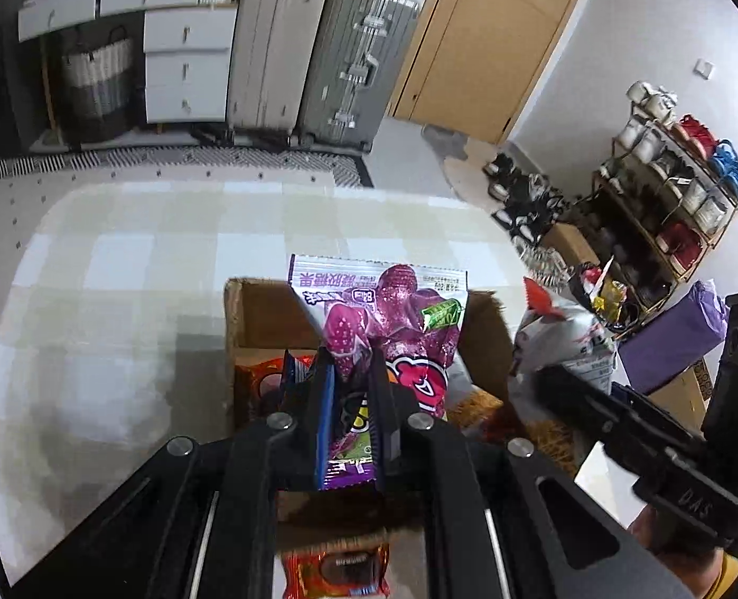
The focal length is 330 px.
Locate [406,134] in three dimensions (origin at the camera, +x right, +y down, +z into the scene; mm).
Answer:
(215, -898, 1612)

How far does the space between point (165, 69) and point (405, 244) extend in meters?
1.155

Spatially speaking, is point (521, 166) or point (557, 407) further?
point (521, 166)

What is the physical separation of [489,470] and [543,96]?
2419 millimetres

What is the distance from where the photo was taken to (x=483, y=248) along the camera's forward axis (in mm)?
459

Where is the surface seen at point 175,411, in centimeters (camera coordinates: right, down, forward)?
(-15.4, 9.4, 21.8)

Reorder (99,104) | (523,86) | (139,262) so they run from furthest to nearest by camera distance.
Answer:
(523,86), (99,104), (139,262)

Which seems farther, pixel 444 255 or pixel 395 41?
pixel 395 41

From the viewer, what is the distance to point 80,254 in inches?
9.81

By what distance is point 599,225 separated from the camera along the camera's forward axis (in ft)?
4.145

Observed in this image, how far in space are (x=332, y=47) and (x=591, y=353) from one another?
4.034 feet

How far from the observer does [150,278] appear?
0.271 meters

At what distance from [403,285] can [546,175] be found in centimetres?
208.4

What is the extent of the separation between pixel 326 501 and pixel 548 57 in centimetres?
242.4

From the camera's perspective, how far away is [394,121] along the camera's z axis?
1683 mm

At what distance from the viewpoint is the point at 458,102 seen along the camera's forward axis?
169.2 centimetres

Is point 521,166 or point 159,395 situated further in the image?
point 521,166

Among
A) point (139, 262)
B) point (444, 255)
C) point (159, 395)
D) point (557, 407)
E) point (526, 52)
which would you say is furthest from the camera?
point (526, 52)

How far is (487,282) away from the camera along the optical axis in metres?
0.420

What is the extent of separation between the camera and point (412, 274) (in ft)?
0.438

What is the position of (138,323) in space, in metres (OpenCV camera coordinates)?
(-0.210, 0.027, 0.243)

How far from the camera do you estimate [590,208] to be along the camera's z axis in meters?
1.346

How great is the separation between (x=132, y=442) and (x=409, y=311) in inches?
9.38
